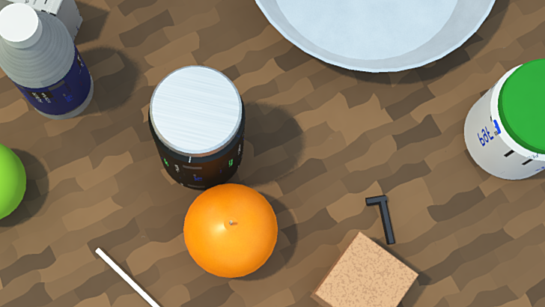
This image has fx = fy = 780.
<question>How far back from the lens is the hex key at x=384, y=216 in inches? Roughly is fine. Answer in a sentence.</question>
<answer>The depth of the hex key at x=384, y=216 is 27 inches.</answer>
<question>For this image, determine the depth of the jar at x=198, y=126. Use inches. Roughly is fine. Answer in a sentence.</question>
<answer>Looking through the camera, the jar at x=198, y=126 is about 22 inches away.</answer>
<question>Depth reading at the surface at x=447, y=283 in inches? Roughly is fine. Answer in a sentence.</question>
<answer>Looking through the camera, the surface at x=447, y=283 is about 27 inches away.</answer>
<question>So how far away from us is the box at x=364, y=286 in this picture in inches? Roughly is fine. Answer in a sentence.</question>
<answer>From the viewpoint of this photo, the box at x=364, y=286 is 25 inches away.</answer>
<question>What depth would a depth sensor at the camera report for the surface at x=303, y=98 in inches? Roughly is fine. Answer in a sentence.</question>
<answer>Along the camera's viewing axis, the surface at x=303, y=98 is 28 inches out.</answer>
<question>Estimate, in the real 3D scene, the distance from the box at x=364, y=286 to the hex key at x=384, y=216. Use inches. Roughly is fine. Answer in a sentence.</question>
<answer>The segment joining the box at x=364, y=286 and the hex key at x=384, y=216 has a length of 3 inches.</answer>
